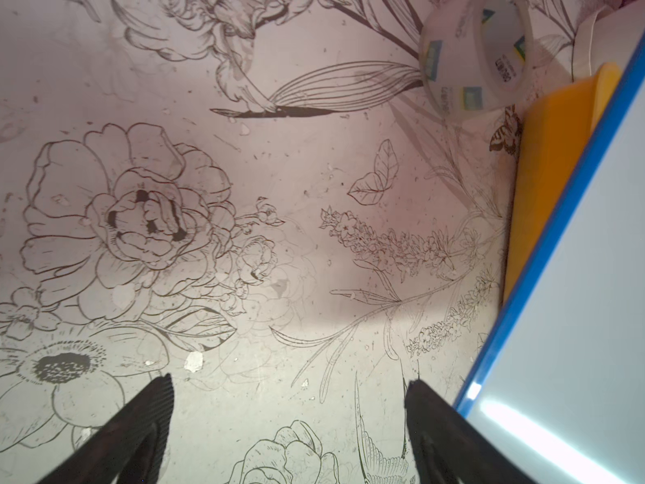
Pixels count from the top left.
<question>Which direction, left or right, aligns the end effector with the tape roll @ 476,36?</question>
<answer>right</answer>
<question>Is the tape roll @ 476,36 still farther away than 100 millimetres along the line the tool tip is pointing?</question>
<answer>yes</answer>
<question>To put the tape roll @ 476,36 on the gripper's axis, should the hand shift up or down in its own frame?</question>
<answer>up</answer>
